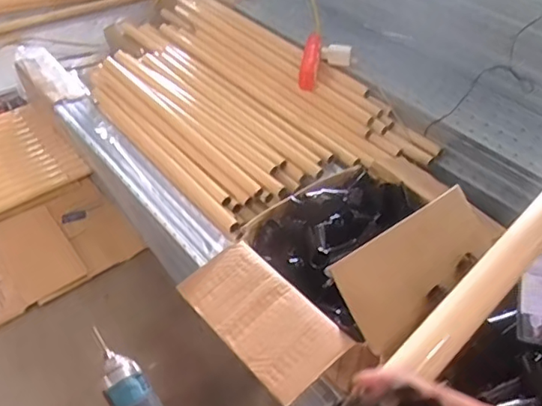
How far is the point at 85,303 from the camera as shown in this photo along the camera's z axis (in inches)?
45.53

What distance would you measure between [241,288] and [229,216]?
26.9cm

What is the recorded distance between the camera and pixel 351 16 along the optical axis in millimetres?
1458

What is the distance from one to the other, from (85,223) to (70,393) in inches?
17.12

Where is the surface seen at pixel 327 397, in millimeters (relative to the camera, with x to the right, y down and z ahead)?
(88, 299, 872)

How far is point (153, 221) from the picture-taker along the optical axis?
1150 mm

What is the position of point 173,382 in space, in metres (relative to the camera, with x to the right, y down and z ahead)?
(-0.176, 0.325, 1.028)

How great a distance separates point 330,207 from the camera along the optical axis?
955 millimetres

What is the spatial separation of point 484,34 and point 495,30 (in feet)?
0.10

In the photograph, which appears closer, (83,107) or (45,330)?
(45,330)

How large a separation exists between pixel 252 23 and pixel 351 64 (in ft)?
1.10

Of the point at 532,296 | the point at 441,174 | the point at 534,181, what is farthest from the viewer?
the point at 441,174

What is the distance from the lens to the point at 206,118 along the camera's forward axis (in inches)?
51.99

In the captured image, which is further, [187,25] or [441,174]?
[187,25]

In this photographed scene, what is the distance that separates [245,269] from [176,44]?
0.89 meters

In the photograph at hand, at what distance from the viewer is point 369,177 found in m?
1.09

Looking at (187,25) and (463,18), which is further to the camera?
(187,25)

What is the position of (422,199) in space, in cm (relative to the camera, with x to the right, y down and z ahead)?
(26.6, -0.6, 99.6)

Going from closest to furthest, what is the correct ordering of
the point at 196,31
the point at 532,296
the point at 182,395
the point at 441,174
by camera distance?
1. the point at 532,296
2. the point at 182,395
3. the point at 441,174
4. the point at 196,31

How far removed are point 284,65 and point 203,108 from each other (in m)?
0.25

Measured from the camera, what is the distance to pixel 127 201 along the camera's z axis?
1219mm

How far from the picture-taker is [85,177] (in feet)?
4.65

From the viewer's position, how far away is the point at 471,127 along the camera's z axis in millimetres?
1211
